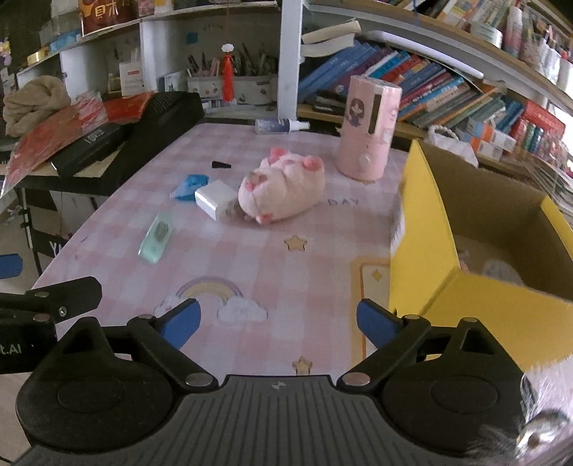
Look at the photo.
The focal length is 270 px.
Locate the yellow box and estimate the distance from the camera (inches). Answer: (x=423, y=247), 7.6 inches
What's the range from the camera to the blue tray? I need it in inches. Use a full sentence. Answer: This photo doesn't show any blue tray.
